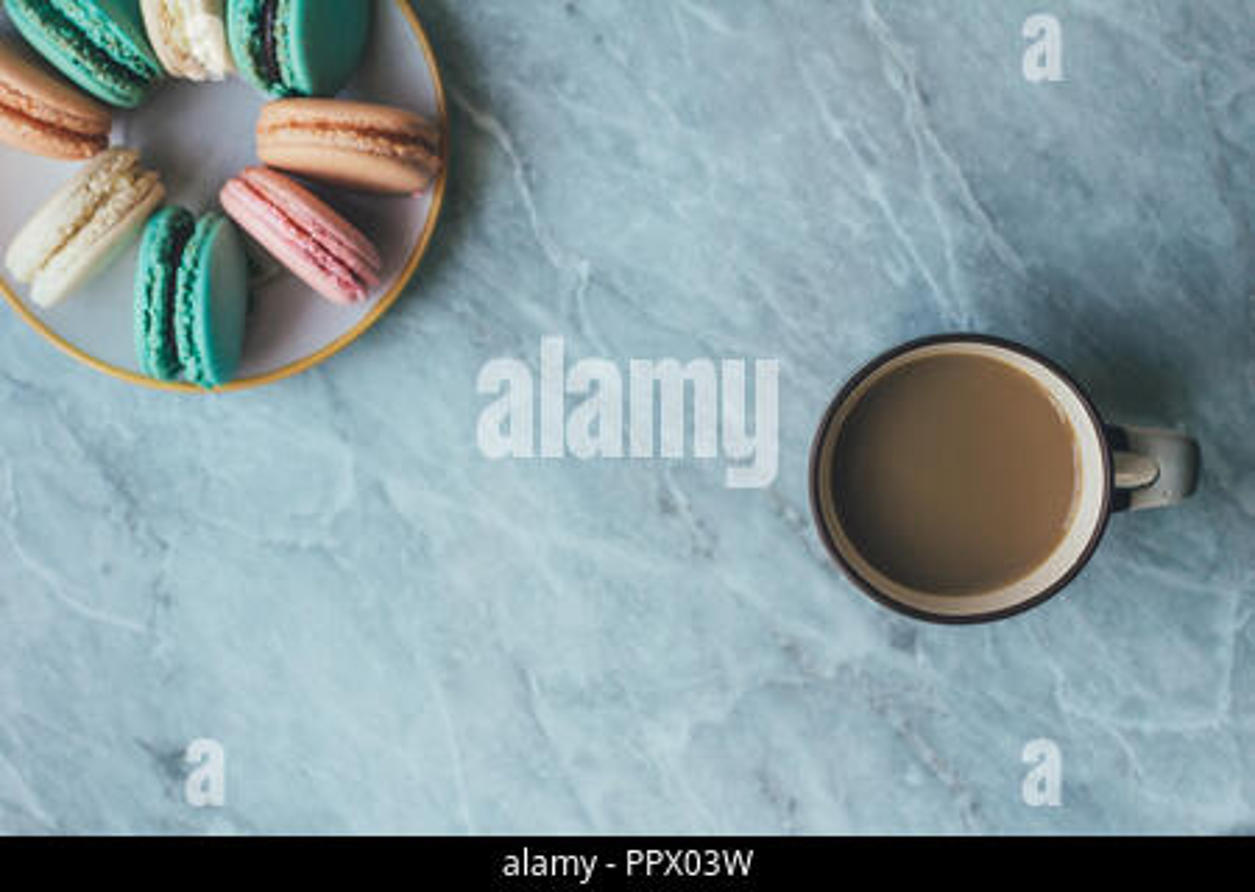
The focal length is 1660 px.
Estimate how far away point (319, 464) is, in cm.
48.2
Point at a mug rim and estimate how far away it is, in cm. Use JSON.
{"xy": [988, 614], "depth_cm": 43.7}
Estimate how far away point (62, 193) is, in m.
0.446
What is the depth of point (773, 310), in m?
0.476
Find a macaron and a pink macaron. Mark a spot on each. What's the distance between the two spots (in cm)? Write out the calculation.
Macaron: pixel (352, 146), depth ≈ 43.9 cm
Pink macaron: pixel (305, 235), depth ≈ 44.6 cm
Gap across the image ≈ 2.7 cm
Depth gap = 44.6 - 43.9 = 0.7 cm
Distance = √(gap across the image² + depth gap²) = √(2.7² + 0.7²) = 2.8 cm
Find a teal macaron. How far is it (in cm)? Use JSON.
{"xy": [191, 299], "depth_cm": 44.0}
